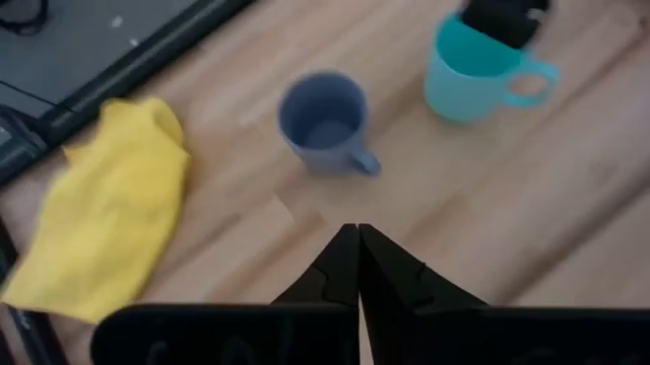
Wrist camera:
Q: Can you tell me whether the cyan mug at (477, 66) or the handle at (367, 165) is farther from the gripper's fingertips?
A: the cyan mug
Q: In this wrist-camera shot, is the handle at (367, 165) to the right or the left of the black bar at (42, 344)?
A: right
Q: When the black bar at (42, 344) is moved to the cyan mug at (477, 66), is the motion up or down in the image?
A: up
